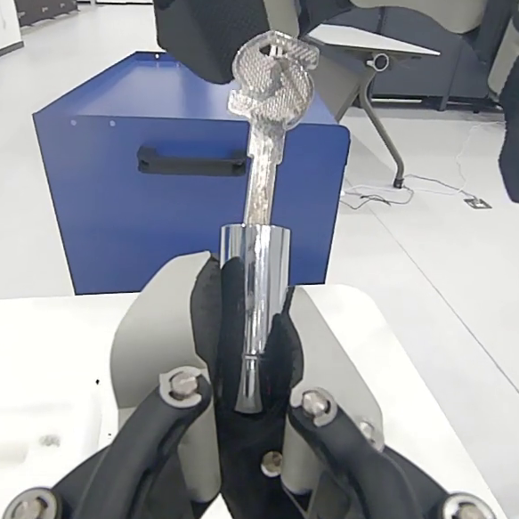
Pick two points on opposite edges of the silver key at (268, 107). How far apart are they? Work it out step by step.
Real size ≈ 5.3 cm
Opposite edges: (252, 223), (279, 32)
Size in the image = √((279 − 252)² + (223 − 32)²) = 193 px
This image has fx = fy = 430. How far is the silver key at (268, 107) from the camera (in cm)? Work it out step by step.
Depth = focal length × real size / size in the image = 430 × 5.3 / 193 = 11.8 cm
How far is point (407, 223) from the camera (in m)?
2.195
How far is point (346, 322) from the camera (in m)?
0.558
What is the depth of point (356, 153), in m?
3.002
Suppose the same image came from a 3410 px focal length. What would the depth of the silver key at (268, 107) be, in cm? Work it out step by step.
Depth = focal length × real size / size in the image = 3410 × 5.3 / 193 = 93.6 cm
